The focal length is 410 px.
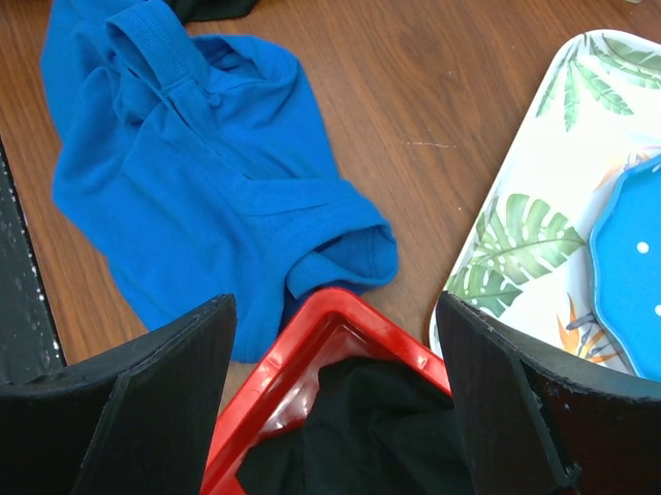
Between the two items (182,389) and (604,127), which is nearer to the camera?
(182,389)

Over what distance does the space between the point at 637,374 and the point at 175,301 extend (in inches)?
12.66

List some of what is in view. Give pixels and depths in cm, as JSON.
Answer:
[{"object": "red tray", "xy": [331, 309], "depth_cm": 23.4}]

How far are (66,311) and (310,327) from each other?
0.734 ft

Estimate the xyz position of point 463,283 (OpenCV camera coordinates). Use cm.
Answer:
(9.3, 2.2, 30.3)

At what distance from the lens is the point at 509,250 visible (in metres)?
0.305

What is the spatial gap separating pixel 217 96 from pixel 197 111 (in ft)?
0.072

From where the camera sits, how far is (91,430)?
0.205 ft

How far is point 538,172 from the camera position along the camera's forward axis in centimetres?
31.4

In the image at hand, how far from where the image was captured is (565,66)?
32.3 cm

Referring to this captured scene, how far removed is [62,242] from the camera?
1.101 ft

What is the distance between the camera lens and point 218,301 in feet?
0.432

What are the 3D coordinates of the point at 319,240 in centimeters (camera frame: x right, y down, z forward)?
(-1.2, -0.8, 26.0)

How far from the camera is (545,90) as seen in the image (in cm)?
31.4

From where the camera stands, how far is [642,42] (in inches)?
12.36

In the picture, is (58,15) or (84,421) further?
(58,15)

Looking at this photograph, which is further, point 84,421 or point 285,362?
point 285,362

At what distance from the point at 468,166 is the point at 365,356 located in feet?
0.557
